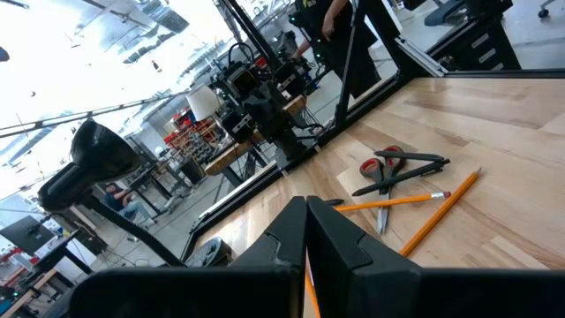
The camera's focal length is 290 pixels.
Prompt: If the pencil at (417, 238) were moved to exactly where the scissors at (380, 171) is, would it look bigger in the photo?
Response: no

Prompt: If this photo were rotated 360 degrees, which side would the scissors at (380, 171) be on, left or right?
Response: right

